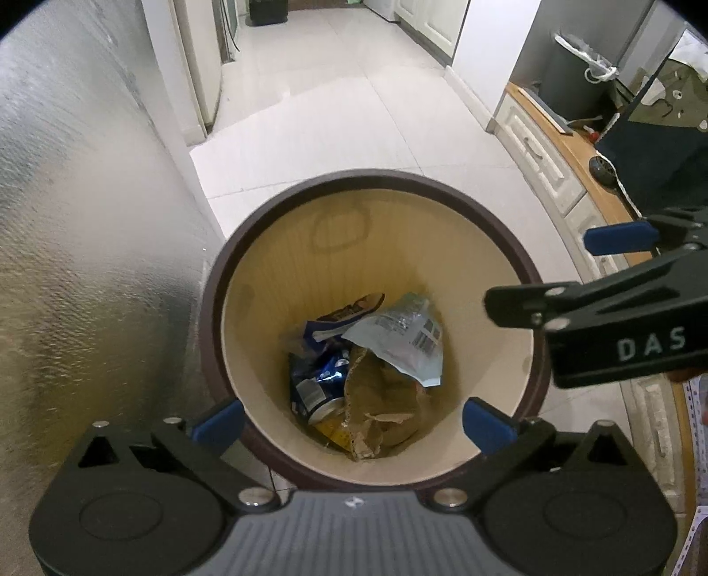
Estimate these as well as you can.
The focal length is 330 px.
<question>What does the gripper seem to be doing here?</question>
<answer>It seems to be held over a trash bin, perhaps throwing something away or picking something out.</answer>
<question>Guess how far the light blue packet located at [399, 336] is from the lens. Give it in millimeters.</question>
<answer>339</answer>
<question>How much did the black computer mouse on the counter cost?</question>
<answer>Can't tell from the photo.</answer>
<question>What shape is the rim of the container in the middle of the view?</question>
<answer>The rim is round, like a circle.</answer>
